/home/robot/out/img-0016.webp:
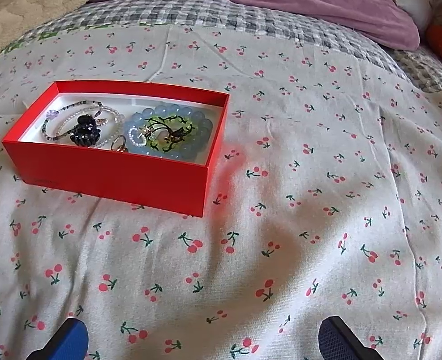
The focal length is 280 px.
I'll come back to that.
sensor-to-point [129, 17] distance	38.8 cm
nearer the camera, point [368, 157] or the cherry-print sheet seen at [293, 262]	the cherry-print sheet seen at [293, 262]
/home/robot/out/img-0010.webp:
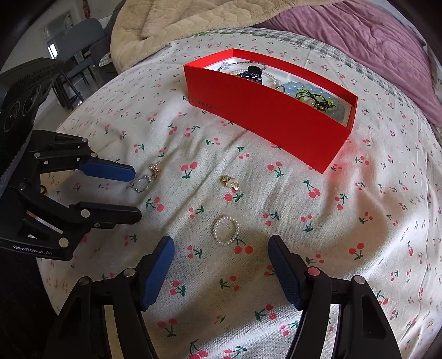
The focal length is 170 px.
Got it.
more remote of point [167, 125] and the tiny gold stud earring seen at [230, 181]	point [167, 125]
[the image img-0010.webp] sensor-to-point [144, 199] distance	13.6 cm
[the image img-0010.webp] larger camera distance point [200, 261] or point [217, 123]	point [217, 123]
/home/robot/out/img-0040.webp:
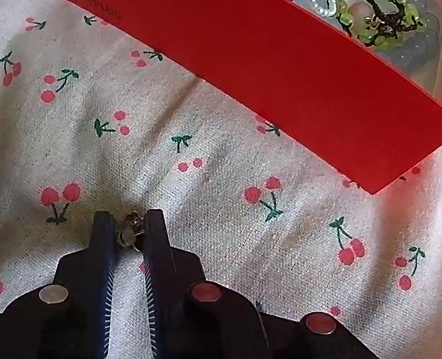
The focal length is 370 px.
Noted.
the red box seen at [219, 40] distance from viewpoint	12.5 cm
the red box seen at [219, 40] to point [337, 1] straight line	5.2 cm
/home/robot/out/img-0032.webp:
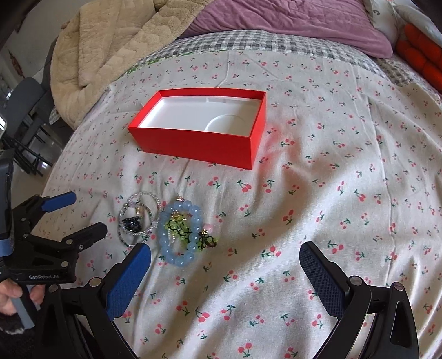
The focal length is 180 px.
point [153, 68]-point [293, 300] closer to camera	point [293, 300]
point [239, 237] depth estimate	17.7 cm
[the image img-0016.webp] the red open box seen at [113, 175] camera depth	19.0 cm
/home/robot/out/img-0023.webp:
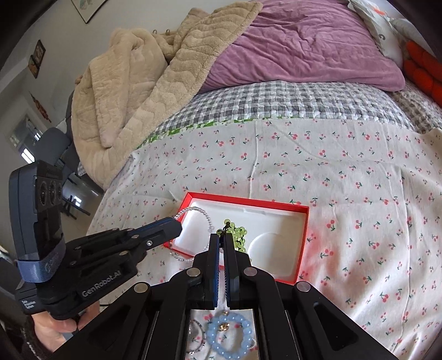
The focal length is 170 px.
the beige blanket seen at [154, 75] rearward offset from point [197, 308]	56.8 cm
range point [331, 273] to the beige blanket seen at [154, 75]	95.0 cm
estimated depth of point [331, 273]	16.8 cm
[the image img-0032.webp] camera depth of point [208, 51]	35.1 cm
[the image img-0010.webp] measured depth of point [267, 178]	13.6 cm
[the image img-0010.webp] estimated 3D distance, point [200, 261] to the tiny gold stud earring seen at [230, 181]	6.8 cm
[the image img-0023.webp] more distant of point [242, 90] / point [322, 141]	point [242, 90]
